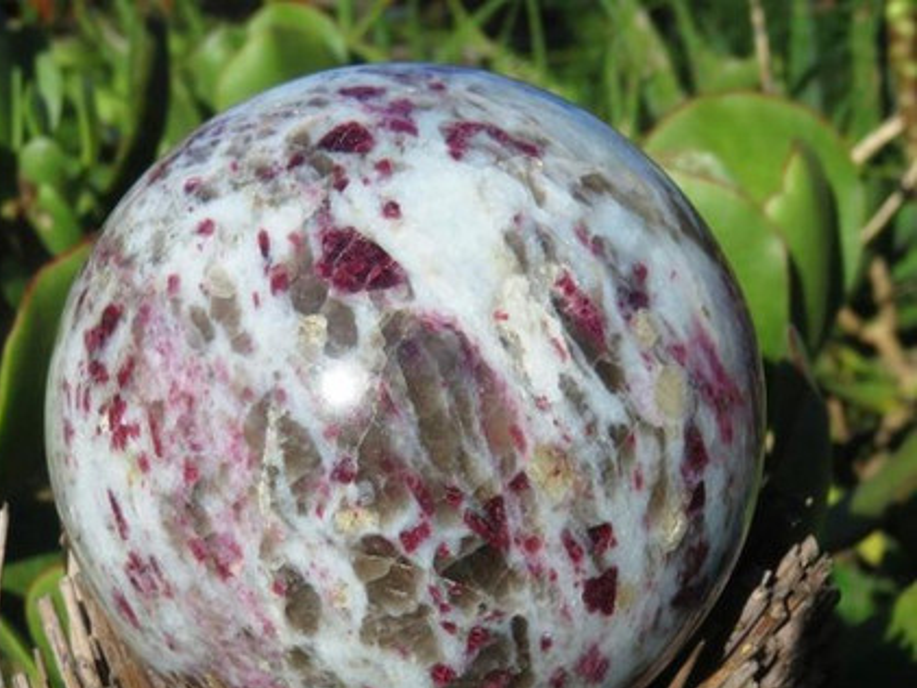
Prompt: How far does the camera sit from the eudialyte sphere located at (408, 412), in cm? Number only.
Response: 22.5

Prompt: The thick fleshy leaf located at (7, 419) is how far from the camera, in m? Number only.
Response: 0.286

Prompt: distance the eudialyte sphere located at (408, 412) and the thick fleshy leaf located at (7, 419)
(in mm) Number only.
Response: 73

